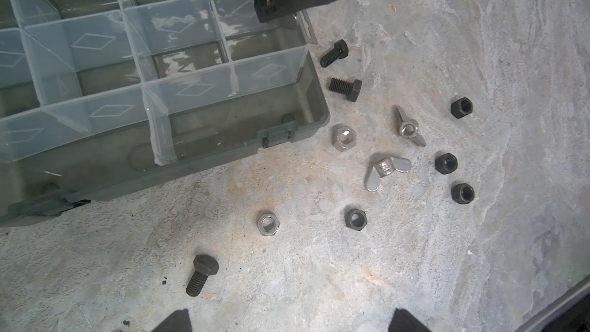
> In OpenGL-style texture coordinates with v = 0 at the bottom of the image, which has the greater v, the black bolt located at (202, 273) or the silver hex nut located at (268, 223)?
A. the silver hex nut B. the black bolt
A
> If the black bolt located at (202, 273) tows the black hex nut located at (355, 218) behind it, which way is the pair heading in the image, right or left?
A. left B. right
A
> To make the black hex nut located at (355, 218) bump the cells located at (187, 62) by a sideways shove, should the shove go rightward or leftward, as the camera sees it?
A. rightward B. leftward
B
